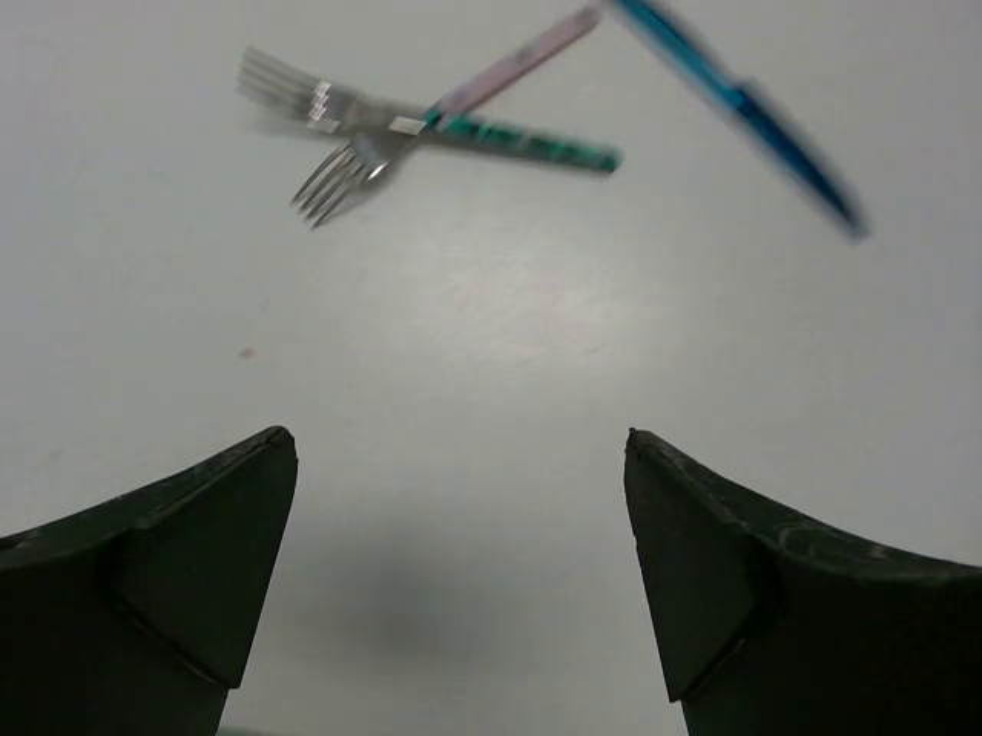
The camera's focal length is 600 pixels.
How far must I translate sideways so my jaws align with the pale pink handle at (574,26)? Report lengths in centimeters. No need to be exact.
Just about 6 cm right.
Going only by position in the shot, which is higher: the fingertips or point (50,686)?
In the shot, the fingertips appear higher than point (50,686).
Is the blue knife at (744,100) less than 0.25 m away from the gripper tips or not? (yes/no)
no
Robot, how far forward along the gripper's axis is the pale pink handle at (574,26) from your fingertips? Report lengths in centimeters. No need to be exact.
It's 31 cm.
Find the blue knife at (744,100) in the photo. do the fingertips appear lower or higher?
The fingertips are lower in the photo.
